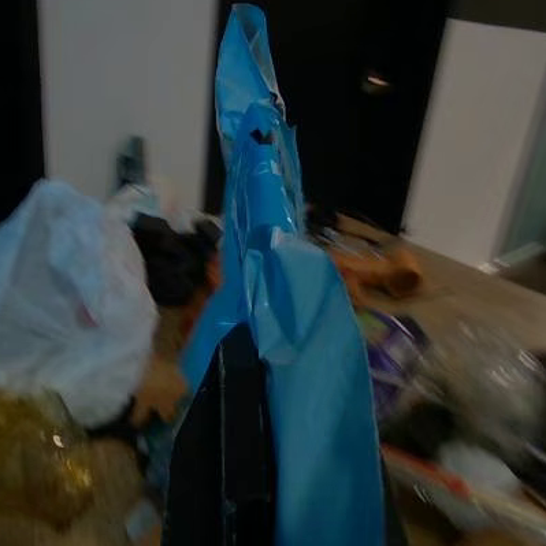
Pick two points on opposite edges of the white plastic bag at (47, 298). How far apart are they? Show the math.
Physical size ≈ 14.2 cm
Endpoints: (19, 389), (80, 193)
Apparent size = √((80 - 19)² + (389 - 193)²) = 205 px
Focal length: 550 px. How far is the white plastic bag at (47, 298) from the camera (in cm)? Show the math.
Depth = focal length · physical size / apparent size = 550 · 14.2 / 205 = 38.1 cm
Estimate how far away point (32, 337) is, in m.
0.380
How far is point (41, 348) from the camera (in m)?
0.380
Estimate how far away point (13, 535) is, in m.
0.303
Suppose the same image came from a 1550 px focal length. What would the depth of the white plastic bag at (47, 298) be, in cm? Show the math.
Depth = focal length · physical size / apparent size = 1550 · 14.2 / 205 = 107.4 cm
